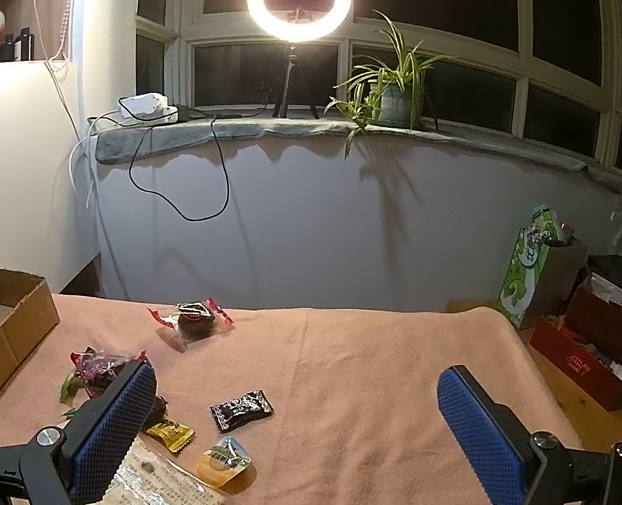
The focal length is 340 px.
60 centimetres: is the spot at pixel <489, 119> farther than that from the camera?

yes

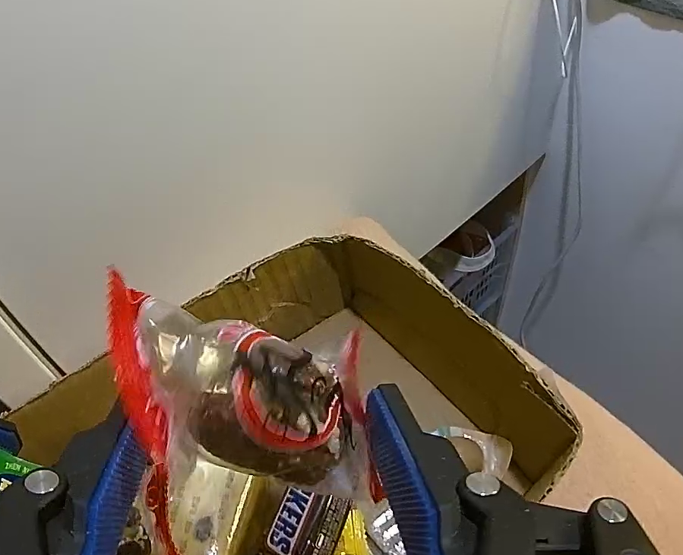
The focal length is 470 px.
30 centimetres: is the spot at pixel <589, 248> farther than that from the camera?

yes

